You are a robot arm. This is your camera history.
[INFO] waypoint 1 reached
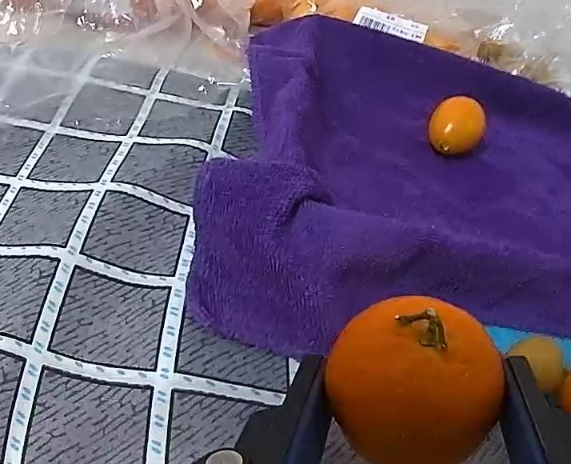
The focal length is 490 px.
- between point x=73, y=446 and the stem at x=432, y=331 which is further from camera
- Point x=73, y=446 is the more distant one.
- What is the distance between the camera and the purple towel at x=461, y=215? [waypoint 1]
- That's 23.1 centimeters.
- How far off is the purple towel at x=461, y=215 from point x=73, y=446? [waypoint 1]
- Straight line: 19.7 centimeters.
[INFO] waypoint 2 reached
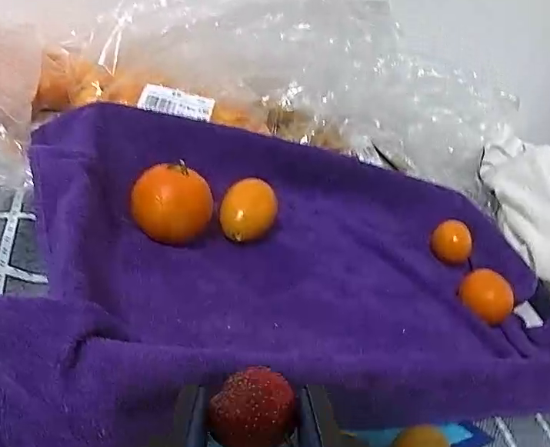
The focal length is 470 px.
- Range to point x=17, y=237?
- 20.2 centimeters or so.
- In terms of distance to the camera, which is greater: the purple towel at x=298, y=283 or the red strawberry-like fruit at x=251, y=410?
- Farther: the purple towel
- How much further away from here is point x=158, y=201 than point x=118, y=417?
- It's 10.3 centimeters farther away.
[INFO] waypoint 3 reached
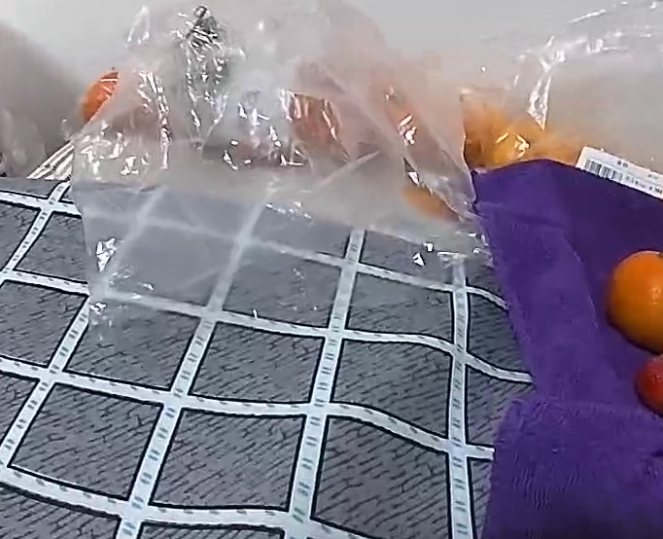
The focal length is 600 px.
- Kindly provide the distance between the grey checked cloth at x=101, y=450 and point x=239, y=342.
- 5.9 centimeters or so.
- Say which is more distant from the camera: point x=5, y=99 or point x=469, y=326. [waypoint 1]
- point x=5, y=99
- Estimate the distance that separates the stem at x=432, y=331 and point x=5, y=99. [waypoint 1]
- Looks like 23.4 centimeters.
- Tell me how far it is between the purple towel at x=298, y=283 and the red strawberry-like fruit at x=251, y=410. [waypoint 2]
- The distance is about 15.3 centimeters.
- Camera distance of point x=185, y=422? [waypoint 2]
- 9.3 centimeters, roughly.
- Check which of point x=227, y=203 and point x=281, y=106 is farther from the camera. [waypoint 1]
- It would be point x=281, y=106.
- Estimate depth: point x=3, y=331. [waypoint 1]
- Depth: 13.9 centimeters.
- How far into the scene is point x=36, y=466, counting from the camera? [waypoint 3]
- That's 13.9 centimeters.
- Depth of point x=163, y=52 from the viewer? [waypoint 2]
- Around 36.8 centimeters.
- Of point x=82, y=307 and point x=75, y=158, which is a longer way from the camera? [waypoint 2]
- Point x=75, y=158 is farther.
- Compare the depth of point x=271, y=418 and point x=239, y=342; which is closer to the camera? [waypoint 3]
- It looks like point x=271, y=418 is nearer.
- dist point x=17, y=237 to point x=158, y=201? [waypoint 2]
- ~7.2 centimeters
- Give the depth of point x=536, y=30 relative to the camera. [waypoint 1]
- Approximately 38.0 centimeters.
